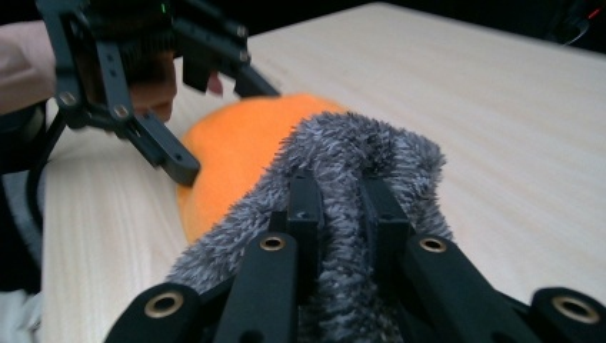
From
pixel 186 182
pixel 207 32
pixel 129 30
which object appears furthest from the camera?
pixel 207 32

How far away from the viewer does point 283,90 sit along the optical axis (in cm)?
37.9

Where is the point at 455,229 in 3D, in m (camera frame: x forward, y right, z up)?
(0.208, 0.103, -0.039)

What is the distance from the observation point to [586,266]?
18.1cm

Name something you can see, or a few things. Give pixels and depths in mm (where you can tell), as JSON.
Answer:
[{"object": "orange plush ball", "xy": [243, 150]}, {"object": "grey fuzzy cloth", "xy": [358, 165], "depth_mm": 93}]

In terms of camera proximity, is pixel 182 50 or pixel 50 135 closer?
pixel 182 50

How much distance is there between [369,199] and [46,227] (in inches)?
10.57

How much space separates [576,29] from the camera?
137.6 centimetres

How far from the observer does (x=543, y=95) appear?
1.066ft

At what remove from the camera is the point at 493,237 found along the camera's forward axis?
200mm

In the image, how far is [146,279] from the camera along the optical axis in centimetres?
19.7

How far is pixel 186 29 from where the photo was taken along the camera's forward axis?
7.46 inches

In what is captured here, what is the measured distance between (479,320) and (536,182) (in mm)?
240

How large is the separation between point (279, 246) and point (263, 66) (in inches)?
16.14

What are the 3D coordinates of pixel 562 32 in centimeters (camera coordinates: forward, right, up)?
(140.2, 118.0, 63.3)

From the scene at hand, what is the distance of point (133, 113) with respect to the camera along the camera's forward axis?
0.150m

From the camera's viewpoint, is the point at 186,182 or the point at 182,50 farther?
the point at 182,50

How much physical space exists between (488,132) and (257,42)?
38.5 centimetres
